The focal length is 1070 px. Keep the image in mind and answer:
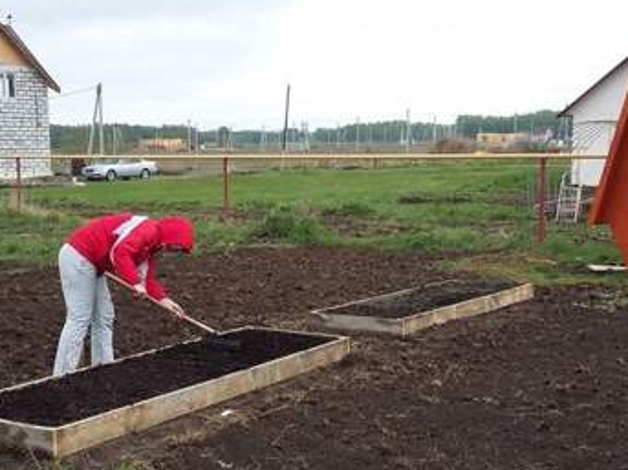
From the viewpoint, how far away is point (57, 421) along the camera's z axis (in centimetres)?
546

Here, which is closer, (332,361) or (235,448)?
(235,448)

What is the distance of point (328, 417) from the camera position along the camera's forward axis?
5.95 m

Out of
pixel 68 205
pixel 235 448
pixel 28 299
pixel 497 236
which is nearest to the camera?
pixel 235 448

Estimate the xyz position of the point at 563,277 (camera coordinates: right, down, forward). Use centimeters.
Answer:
(280, 48, 1224)

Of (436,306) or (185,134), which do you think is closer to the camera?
(436,306)

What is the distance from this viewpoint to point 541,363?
7.51 meters

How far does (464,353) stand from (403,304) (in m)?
1.74

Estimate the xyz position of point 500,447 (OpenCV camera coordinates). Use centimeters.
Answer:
(94, 107, 542)

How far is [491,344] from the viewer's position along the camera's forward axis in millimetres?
8196

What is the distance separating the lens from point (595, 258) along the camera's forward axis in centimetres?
1349

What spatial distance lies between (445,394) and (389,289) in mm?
4622

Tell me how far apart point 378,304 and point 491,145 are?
4932 cm

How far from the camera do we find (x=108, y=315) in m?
7.08

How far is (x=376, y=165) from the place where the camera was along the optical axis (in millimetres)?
44797

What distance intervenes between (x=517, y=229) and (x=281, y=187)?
15201 millimetres

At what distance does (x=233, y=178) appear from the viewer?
37.8 m

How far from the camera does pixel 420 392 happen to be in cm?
661

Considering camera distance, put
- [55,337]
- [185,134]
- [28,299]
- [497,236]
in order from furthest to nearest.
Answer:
[185,134]
[497,236]
[28,299]
[55,337]

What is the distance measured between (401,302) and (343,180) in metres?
25.3

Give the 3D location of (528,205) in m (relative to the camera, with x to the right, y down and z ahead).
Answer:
(4.45, -0.60, 22.57)

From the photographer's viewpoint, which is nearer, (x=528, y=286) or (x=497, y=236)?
(x=528, y=286)

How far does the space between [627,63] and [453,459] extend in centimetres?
2192
